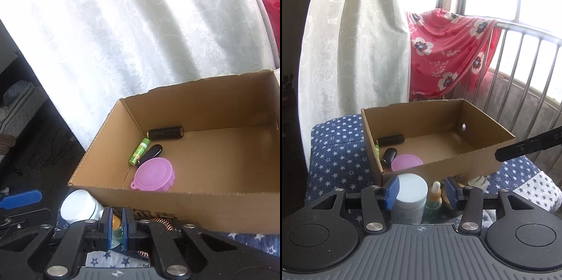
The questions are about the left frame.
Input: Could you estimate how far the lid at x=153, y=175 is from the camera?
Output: about 344mm
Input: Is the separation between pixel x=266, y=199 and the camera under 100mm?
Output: nope
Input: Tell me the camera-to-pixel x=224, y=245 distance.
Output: about 72mm
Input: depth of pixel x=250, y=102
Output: about 312mm
